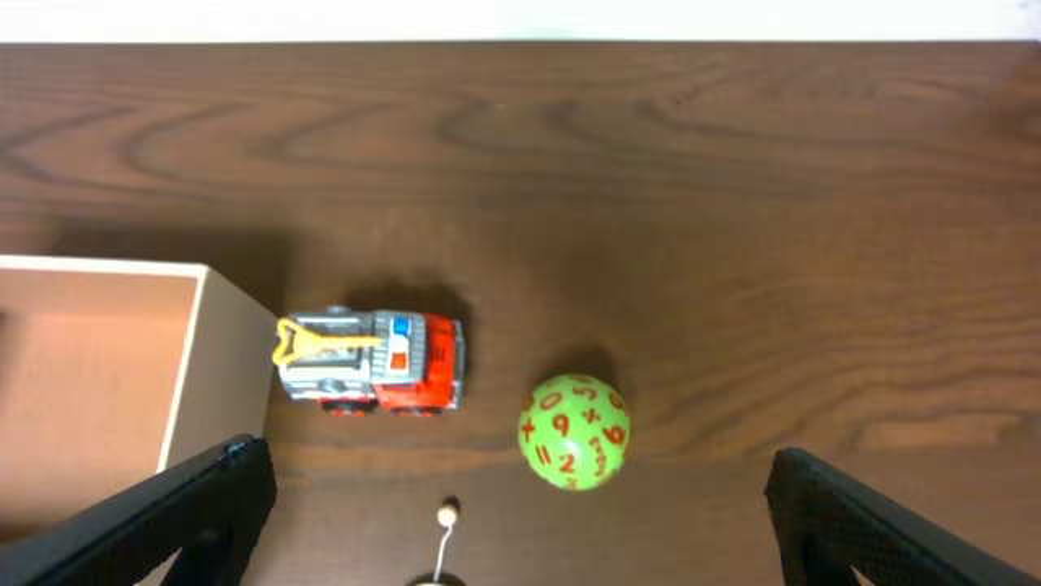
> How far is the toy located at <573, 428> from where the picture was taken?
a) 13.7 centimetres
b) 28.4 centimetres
b) 28.4 centimetres
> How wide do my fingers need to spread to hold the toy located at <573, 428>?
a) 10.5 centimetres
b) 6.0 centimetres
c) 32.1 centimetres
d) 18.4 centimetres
b) 6.0 centimetres
